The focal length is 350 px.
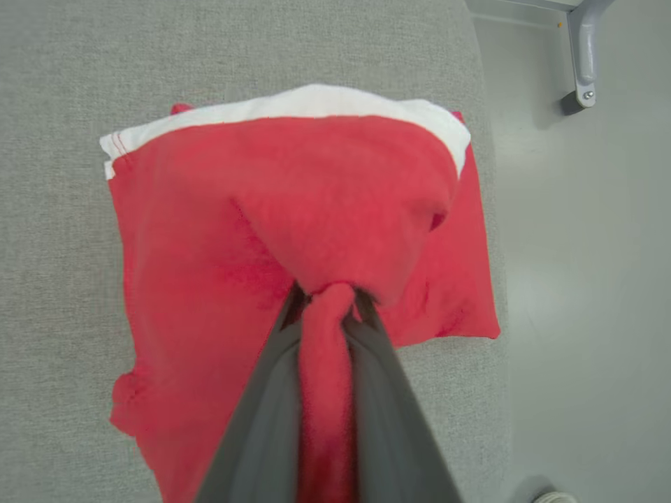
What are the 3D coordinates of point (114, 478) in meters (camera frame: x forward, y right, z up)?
(0.198, -0.134, -0.139)

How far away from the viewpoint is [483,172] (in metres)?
0.267

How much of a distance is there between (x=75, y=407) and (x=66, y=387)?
0.044 ft

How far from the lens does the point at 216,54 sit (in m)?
0.227

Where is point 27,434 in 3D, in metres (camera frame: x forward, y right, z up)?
(0.186, -0.181, -0.109)

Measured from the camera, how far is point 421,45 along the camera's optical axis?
0.272 m

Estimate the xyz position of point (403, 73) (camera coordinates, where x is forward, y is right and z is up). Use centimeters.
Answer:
(26.3, 5.2, 13.4)

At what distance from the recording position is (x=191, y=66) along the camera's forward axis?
8.73 inches

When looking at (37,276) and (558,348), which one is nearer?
(37,276)

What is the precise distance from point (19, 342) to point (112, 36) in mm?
199

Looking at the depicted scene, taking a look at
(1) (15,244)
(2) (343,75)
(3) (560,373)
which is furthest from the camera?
(3) (560,373)

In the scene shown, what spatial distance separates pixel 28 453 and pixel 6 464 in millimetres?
14

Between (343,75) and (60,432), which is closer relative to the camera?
(60,432)

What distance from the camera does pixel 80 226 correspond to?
0.645 ft

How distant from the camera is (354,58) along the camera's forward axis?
254 mm

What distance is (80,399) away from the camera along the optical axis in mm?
193

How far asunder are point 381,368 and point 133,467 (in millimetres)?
214

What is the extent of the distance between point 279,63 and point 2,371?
260 mm

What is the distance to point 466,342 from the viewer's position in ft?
0.863

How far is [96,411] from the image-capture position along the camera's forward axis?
0.195m

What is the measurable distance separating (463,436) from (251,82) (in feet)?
0.964

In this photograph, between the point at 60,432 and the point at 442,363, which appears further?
the point at 442,363

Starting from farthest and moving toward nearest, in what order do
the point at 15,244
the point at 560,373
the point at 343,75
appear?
the point at 560,373 > the point at 343,75 > the point at 15,244
